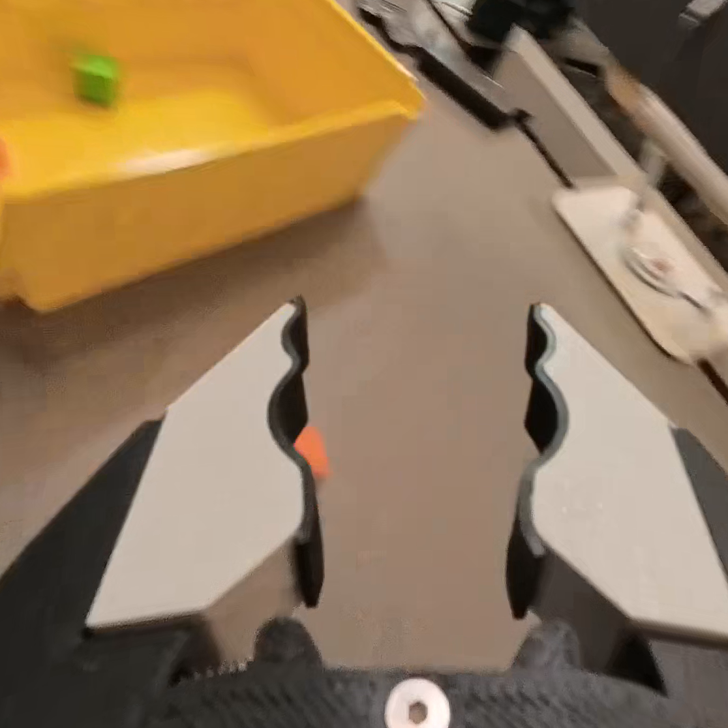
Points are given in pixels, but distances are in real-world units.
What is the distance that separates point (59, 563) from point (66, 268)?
0.854 feet

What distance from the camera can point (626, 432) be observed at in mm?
85

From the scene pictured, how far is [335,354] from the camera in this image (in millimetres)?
363

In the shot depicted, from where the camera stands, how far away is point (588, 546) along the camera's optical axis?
6.8cm

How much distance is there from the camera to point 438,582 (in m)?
0.30

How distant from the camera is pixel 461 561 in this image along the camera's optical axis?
0.31 meters

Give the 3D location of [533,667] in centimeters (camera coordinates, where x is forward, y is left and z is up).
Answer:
(5.6, -1.9, -3.3)

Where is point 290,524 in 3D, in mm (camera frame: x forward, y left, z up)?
(75, 9, -22)

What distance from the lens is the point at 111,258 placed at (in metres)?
0.31

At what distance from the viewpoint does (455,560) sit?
0.31m

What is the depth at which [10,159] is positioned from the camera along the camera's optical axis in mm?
359

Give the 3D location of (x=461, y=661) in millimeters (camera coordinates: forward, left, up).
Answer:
(285, -55, -162)

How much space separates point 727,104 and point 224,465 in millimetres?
496

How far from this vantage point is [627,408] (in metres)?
0.09
